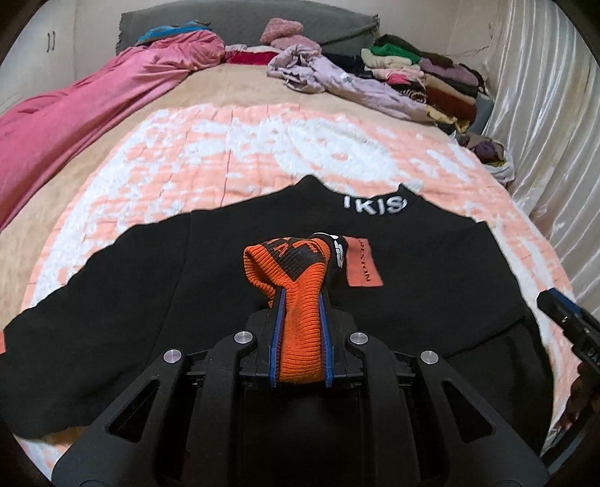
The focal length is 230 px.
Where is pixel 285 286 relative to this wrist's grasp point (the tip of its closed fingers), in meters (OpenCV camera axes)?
(-0.006, -0.012, -0.020)

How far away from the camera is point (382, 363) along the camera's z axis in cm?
6.0

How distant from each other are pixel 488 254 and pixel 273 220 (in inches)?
10.85

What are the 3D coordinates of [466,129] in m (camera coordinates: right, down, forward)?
(1.314, -0.864, 1.318)

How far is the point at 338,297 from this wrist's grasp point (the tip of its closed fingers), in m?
0.047

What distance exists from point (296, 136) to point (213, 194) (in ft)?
0.661

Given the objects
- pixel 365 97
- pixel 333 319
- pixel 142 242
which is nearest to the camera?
pixel 333 319

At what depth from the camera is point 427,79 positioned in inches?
45.78

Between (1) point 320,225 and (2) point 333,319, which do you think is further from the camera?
(1) point 320,225

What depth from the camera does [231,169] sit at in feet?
0.889

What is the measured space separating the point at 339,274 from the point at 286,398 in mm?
101

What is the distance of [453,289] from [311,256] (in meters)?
0.167

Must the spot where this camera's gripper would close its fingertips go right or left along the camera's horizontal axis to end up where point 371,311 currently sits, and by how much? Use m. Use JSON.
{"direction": "right", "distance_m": 0.055}

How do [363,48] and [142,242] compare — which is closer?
[142,242]

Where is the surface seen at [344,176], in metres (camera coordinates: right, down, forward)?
(0.061, -0.086, 0.306)

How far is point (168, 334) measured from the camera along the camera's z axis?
0.391 feet

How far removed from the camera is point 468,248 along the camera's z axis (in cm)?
23.1

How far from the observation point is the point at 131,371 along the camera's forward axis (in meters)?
0.093

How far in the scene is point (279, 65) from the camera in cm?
77.7

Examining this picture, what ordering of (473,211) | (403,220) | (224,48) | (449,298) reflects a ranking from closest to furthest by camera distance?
(449,298), (403,220), (473,211), (224,48)

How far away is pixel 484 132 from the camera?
1261 millimetres

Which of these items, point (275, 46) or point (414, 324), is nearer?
point (414, 324)

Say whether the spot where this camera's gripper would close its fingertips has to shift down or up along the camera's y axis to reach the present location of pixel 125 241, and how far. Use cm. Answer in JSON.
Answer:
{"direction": "up", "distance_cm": 3.3}

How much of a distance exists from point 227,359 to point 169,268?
0.113m

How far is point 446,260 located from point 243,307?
20.9cm

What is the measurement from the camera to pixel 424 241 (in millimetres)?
224

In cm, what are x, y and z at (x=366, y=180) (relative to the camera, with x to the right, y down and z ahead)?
(9.4, -8.4, 31.1)
